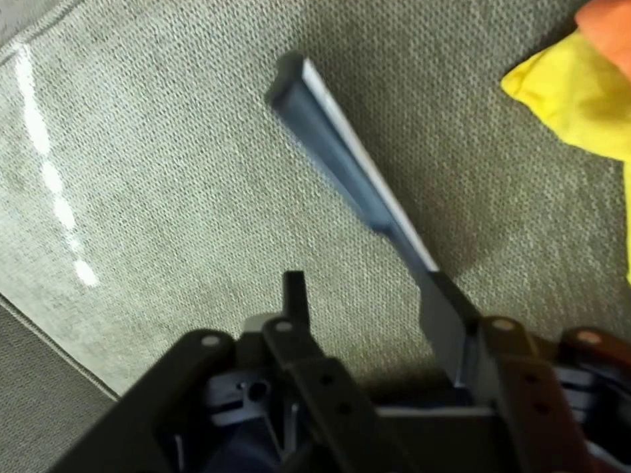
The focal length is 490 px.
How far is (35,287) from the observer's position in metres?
0.394

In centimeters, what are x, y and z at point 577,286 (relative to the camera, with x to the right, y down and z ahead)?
(17.4, 3.4, 34.0)

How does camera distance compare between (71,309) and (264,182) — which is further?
(71,309)

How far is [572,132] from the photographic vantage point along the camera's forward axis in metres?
0.256

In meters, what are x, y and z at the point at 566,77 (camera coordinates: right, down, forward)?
(0.120, -0.077, 0.247)

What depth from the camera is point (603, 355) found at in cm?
11.7

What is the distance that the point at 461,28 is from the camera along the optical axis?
256 millimetres

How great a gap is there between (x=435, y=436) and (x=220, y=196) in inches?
9.99

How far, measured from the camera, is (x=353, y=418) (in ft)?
0.286

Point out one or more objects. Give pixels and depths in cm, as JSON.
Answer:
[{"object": "grey sofa seat", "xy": [168, 175], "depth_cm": 31.8}]

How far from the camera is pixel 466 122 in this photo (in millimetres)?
283

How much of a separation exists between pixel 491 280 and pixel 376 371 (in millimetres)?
121

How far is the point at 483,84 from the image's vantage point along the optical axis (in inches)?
10.65

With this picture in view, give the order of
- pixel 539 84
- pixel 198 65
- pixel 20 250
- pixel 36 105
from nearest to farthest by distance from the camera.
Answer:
pixel 539 84
pixel 198 65
pixel 36 105
pixel 20 250

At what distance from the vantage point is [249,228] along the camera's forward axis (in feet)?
1.096

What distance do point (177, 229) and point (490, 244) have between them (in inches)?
8.33

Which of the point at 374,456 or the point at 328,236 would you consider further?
the point at 328,236
